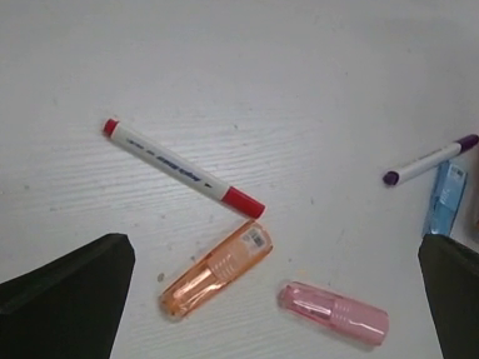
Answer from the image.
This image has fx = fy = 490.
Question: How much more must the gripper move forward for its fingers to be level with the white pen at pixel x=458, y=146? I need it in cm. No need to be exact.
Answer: Moving straight along its axis, the tool tip reaches the level of the white pen at pixel x=458, y=146 after 24 centimetres.

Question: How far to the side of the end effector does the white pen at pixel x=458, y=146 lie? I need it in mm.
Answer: To line the gripper up with the white pen at pixel x=458, y=146, it needs to move 163 millimetres to the right.

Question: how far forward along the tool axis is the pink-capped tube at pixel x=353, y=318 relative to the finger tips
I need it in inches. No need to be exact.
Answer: The approach-axis offset between the TCP and the pink-capped tube at pixel x=353, y=318 is 3 inches.

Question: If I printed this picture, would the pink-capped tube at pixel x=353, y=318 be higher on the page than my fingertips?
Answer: No.

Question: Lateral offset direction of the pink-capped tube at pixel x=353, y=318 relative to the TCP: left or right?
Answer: To center on the pink-capped tube at pixel x=353, y=318, the arm must translate right.

